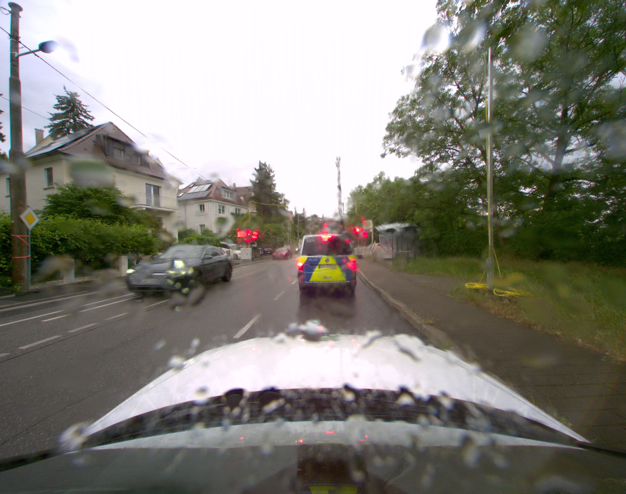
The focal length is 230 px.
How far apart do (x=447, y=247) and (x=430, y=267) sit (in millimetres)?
6907

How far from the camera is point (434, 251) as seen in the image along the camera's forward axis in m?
19.4

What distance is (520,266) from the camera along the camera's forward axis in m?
10.3

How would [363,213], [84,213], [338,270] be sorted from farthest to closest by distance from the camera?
[363,213], [84,213], [338,270]

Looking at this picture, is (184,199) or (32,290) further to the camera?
(184,199)

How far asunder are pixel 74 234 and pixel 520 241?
780 inches

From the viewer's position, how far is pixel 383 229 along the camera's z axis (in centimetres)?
1857

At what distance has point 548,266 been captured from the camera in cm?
994

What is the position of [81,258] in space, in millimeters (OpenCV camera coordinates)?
(-10184, 573, 10119)

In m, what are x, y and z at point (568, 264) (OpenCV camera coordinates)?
(10.53, 0.76, 9.84)

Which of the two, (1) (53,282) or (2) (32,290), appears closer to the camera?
(2) (32,290)

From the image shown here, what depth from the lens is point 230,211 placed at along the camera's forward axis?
125 ft

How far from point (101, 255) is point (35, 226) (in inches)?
104

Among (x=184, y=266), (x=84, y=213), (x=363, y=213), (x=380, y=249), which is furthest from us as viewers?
(x=363, y=213)

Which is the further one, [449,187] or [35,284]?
[449,187]

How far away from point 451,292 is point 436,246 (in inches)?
571

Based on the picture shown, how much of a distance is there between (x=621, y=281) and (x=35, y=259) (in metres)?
19.8

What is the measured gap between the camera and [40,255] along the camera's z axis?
28.6ft

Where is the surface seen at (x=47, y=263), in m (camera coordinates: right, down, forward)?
(-10.09, 0.64, 8.76)

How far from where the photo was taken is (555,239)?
10.2m

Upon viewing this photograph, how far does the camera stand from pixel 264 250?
36555mm

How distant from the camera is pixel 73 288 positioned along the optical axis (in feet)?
27.9

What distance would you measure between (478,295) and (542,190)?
1217 centimetres
